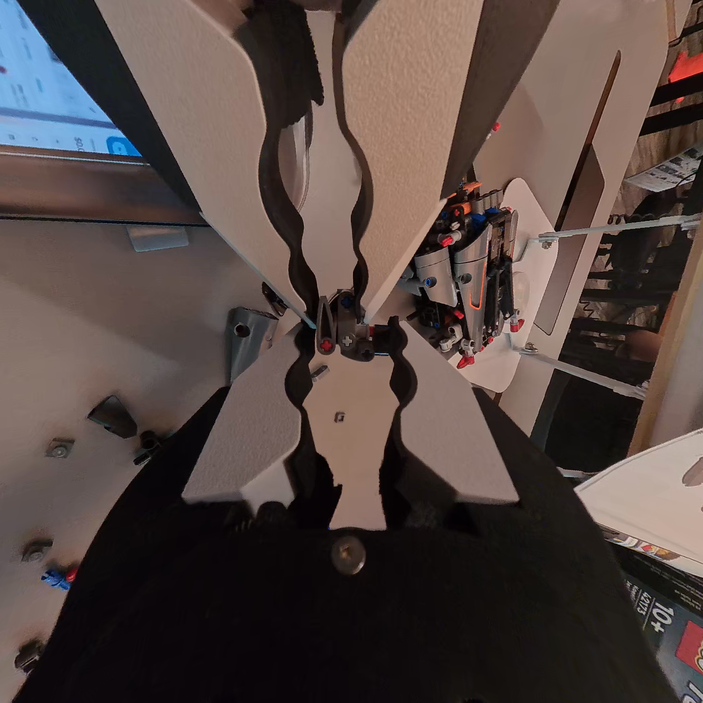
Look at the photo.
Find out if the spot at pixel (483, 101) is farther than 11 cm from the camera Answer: no
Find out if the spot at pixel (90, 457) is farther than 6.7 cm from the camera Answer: yes
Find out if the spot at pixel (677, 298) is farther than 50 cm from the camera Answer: no
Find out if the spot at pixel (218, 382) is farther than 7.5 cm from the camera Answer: yes
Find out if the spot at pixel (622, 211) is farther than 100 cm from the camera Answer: yes
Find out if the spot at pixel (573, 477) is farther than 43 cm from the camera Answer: no
